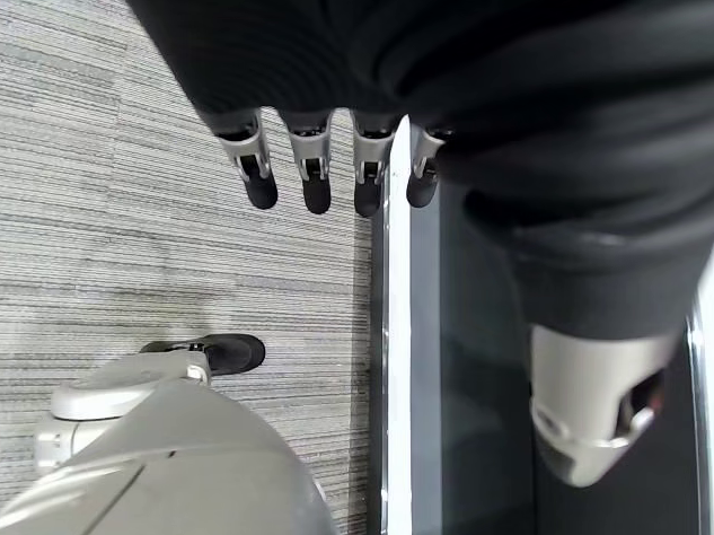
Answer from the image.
Range to point 386,161?
[1] 5.3 cm [2] 7.6 cm [3] 11.0 cm [4] 15.7 cm

4

Work out which of point 155,236 and point 336,102 is closer to the camera.
[1] point 155,236 [2] point 336,102

2

How far is point 336,102 located from point 143,514?
[1] 9.4 cm [2] 4.5 cm

1

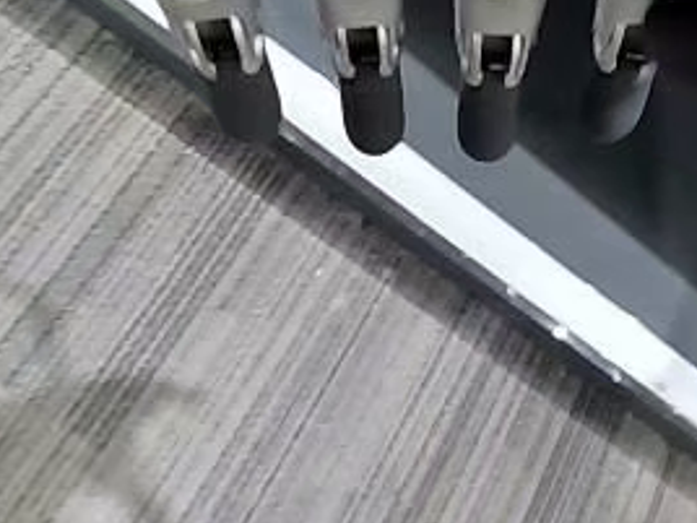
Range to point 81,487?
[1] 60.0 cm [2] 131.1 cm

1

How far is point 274,175 located from point 352,464?
[1] 24.8 cm [2] 12.0 cm [3] 50.9 cm

1

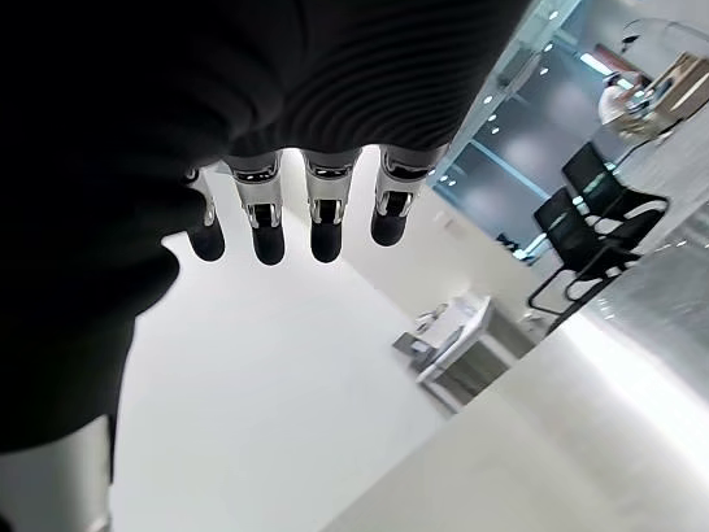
Range to point 642,389?
[1] 53.0 cm [2] 36.8 cm

2

How far is point 662,431 located from point 642,389?
[1] 7.1 cm [2] 13.0 cm

1

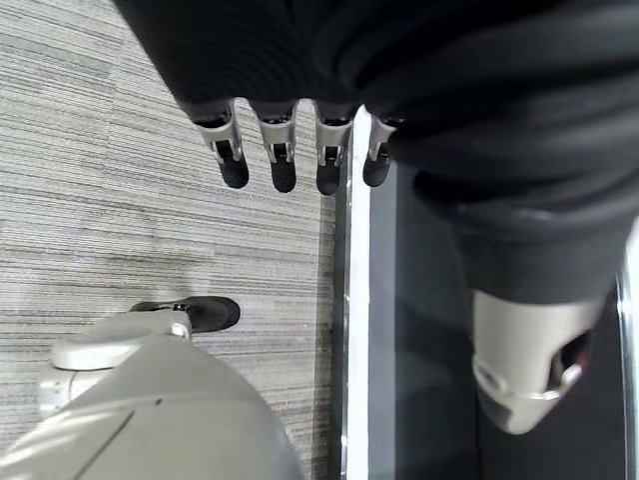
Range to point 344,387?
[1] 17.5 cm [2] 25.6 cm [3] 55.2 cm [4] 37.6 cm

3

How far is point 122,277 located from point 344,387?
[1] 42.8 cm [2] 24.5 cm

1

